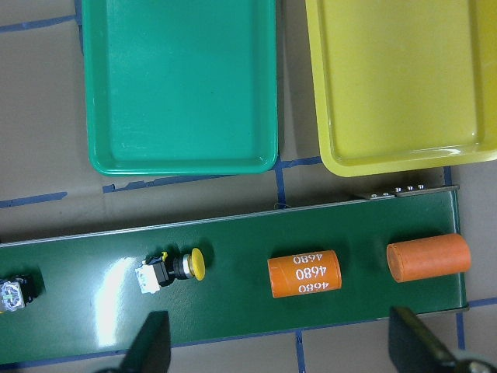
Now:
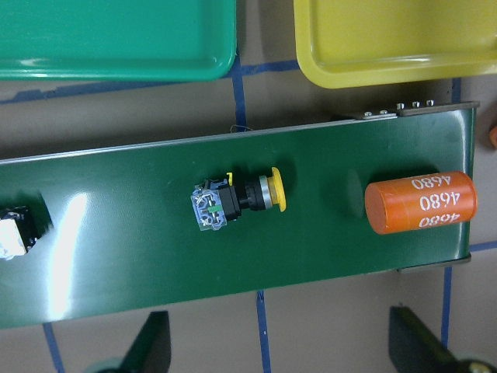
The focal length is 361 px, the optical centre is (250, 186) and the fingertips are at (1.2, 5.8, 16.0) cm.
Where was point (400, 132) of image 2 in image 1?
[400, 208]
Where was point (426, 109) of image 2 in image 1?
[417, 191]
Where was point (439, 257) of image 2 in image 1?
[447, 305]
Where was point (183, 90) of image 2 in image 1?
[241, 180]
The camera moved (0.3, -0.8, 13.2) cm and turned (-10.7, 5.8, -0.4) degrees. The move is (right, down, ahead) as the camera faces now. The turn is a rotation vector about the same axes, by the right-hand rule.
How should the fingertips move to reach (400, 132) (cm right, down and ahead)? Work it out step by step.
Match in image 1: (400, 208)
Lens distortion: small
Without the rotation = (400, 208) rotated by (10.7, -5.8, 0.4) degrees = (359, 142)
Parallax in x = 359 - 400 = -41 px
Pixels from centre = 359 - 250 = 109 px
Depth = (focal length * move right - pixels from centre * move ahead) / parallax = (361 * 0.3 - 109 * 13.2) / (-41) = (108.3 - 1438.8) / (-41) = -1330.5 / (-41) = 32.5 cm
Right of the camera = (x - centre x) * depth / focal length = (400 - 250) * 32.5 / 361 = 13.5 cm
Down from the camera = (y - centre y) * depth / focal length = (132 - 186) * 32.5 / 361 = -4.9 cm
From the fingertips = (right, down, depth) - fingertips = (13.5, -4.9, 32.5) - (1.2, 5.8, 16.0) = (12.3, -10.7, 16.5) cm
Would the fingertips close on that exact spot? no
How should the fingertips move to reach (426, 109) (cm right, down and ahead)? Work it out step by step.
Match in image 1: (417, 191)
Lens distortion: small
Without the rotation = (417, 191) rotated by (10.7, -5.8, 0.4) degrees = (377, 125)
Parallax in x = 377 - 426 = -49 px
Pixels from centre = 377 - 250 = 127 px
Depth = (focal length * move right - pixels from centre * move ahead) / parallax = (361 * 0.3 - 127 * 13.2) / (-49) = (108.3 - 1676.4) / (-49) = -1568.1 / (-49) = 32.0 cm
Right of the camera = (x - centre x) * depth / focal length = (426 - 250) * 32.0 / 361 = 15.6 cm
Down from the camera = (y - centre y) * depth / focal length = (109 - 186) * 32.0 / 361 = -6.8 cm
From the fingertips = (right, down, depth) - fingertips = (15.6, -6.8, 32.0) - (1.2, 5.8, 16.0) = (14.4, -12.6, 16.0) cm
Would the fingertips close on that exact spot? no
